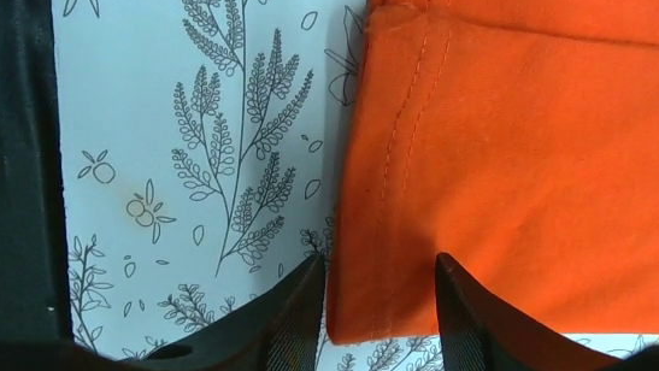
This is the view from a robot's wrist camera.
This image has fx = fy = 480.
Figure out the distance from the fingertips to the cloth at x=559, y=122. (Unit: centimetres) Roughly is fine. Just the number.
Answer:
7
